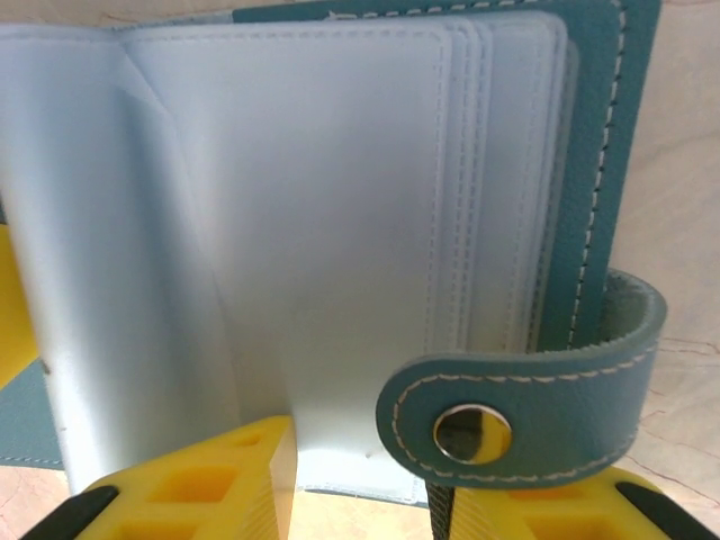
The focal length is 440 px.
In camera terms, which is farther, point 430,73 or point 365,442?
point 365,442

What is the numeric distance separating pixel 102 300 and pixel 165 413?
2.8cm

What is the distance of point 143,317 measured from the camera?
0.082 meters

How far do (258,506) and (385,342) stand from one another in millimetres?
34

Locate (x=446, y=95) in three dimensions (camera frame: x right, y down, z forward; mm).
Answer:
(13, -26, 64)

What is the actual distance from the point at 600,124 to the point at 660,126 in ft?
0.034

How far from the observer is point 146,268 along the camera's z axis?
0.081 metres

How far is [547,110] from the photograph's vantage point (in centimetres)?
6.3

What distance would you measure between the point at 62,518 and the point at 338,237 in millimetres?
55

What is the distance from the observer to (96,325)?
2.95 inches

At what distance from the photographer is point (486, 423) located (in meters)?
0.056

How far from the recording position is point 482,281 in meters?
0.074

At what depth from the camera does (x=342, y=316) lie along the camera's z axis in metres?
0.082

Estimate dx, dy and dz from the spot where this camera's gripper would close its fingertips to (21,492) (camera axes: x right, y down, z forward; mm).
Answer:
(-117, 41, 59)

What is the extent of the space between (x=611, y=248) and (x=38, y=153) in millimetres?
88

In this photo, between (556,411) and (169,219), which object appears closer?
(556,411)

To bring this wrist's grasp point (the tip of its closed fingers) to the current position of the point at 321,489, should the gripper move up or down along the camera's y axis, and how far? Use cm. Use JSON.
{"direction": "down", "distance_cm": 1.8}

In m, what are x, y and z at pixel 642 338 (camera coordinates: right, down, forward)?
(0.036, 0.008, 0.054)

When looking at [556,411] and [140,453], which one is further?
[140,453]

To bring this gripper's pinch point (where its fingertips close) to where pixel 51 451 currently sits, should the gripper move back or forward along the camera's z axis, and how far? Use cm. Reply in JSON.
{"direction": "forward", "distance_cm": 3.0}

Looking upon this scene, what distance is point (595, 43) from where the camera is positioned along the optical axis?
59 mm

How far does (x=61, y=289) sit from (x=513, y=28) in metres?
0.078

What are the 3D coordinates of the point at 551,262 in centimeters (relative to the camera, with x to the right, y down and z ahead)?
(3.2, -0.1, 7.1)

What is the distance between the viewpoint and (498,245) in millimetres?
71

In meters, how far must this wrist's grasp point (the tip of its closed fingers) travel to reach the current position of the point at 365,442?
0.002
